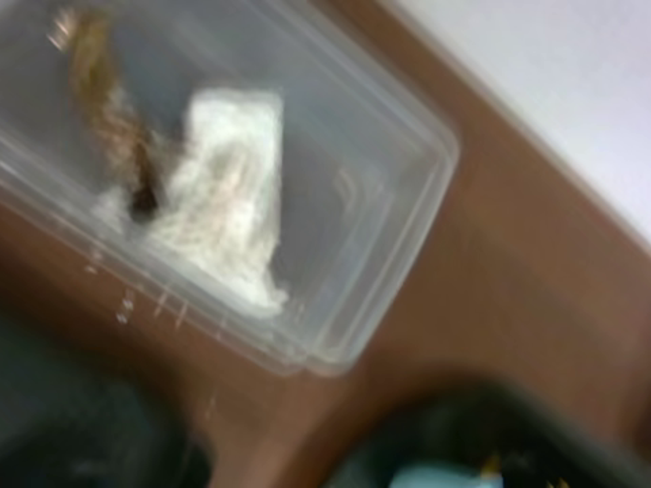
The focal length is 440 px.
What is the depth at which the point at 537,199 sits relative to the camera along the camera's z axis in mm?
497

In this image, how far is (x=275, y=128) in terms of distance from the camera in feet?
1.168

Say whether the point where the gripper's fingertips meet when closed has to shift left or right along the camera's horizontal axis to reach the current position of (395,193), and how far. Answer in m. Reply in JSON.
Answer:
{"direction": "right", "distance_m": 0.065}

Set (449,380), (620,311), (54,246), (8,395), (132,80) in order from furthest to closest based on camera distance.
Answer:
(620,311) > (449,380) > (132,80) > (54,246) > (8,395)

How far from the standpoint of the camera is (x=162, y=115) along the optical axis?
0.341 meters

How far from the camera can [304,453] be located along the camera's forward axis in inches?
13.25

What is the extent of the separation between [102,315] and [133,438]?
0.285ft

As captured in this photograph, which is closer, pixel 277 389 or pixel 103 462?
pixel 103 462

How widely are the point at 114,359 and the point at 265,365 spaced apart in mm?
108

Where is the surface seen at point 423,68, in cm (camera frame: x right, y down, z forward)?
(10.2, -18.4, 46.5)

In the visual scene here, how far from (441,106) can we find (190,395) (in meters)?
0.367

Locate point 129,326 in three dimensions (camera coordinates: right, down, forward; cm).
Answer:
(-13.8, 5.8, 30.4)

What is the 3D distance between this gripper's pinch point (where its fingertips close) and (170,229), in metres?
0.227

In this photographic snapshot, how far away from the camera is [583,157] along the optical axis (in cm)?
50.8

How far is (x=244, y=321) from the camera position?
334 millimetres

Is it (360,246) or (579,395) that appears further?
(579,395)

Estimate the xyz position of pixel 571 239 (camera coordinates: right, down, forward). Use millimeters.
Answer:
(278, -5, 507)

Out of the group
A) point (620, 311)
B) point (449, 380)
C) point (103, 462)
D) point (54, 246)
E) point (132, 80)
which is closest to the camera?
point (103, 462)

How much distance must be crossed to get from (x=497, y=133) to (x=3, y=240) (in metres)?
0.468

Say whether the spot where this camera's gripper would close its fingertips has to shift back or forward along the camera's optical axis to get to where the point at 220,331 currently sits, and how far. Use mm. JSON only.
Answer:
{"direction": "forward", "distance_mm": 233}

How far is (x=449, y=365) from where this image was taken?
1.335 feet

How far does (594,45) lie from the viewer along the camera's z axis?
405 millimetres

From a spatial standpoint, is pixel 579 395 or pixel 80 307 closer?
pixel 80 307

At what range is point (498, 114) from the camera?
49.6 cm

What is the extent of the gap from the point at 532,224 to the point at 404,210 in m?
0.224

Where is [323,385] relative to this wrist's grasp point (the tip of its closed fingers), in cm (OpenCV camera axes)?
(0.3, 8.0, 25.9)

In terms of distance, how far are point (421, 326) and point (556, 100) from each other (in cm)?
28.1
